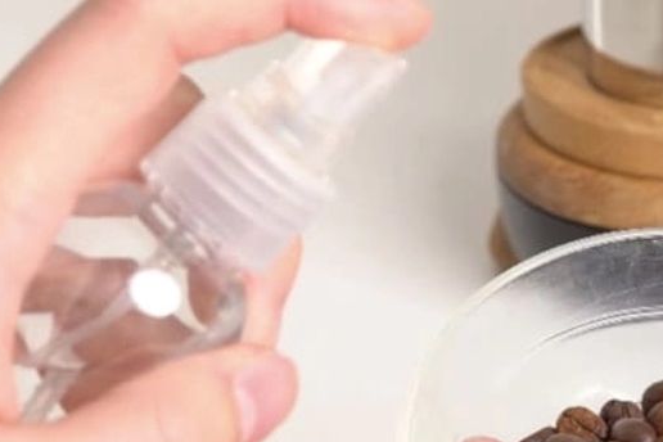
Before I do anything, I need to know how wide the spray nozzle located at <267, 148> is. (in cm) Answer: 2 centimeters
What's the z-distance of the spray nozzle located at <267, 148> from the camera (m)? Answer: 0.39 meters
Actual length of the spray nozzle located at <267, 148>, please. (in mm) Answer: 39 millimeters
